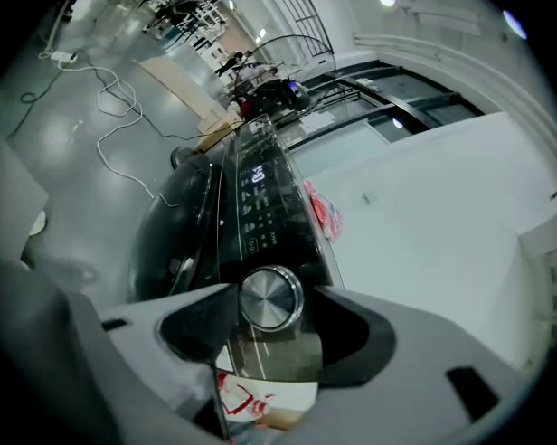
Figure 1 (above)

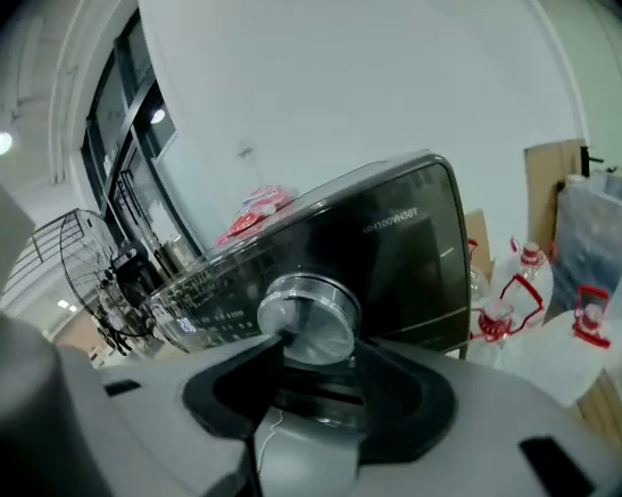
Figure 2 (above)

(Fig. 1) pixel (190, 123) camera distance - 1.44 m
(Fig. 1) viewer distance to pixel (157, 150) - 1.05 m
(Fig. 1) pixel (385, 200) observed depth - 0.79 m
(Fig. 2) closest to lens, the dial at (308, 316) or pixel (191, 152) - The dial at (308, 316)
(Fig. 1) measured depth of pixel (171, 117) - 1.21 m
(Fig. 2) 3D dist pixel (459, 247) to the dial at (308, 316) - 0.09 m
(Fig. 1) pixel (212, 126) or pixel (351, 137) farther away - Pixel (351, 137)
